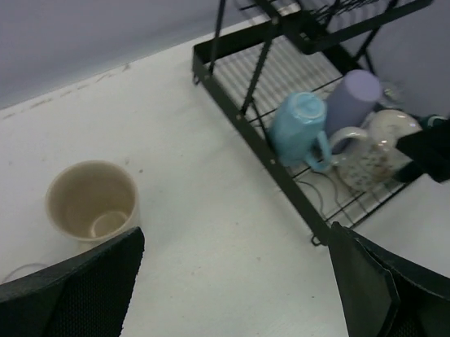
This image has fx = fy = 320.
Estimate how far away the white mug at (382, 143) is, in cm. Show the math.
Physical size ≈ 13.7 cm
Edge pixels: (338, 168), (418, 124)
Size in pixels = √((418 − 338)² + (168 − 124)²) = 91 px
Depth = focal length × physical size ÷ size in pixels = 320 × 13.7 ÷ 91 = 48.2 cm
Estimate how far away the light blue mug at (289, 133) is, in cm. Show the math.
Physical size ≈ 8.2 cm
Edge pixels: (269, 136), (323, 130)
Size in pixels = √((323 − 269)² + (136 − 130)²) = 54 px
Depth = focal length × physical size ÷ size in pixels = 320 × 8.2 ÷ 54 = 48.6 cm
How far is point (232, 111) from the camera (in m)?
0.53
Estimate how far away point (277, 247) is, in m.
0.50
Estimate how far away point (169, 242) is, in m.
0.47
